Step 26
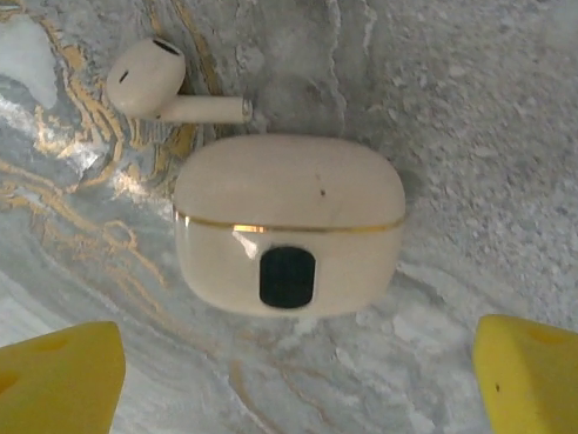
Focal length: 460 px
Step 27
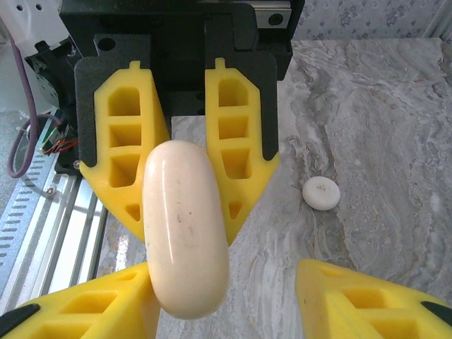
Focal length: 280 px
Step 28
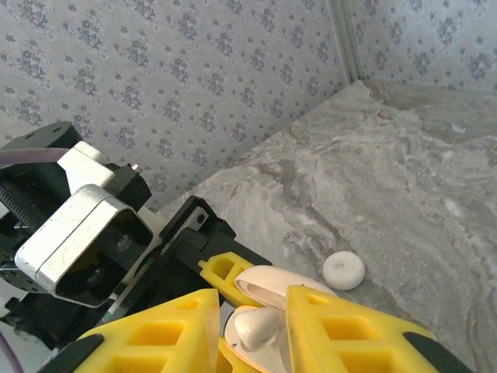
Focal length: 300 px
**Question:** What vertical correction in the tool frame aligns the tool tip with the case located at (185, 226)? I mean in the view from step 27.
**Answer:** 2.8 centimetres up.

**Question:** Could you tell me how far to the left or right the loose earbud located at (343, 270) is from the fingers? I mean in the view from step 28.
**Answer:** 11.1 centimetres right.

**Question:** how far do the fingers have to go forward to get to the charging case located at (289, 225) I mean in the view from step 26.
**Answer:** 1.3 centimetres.

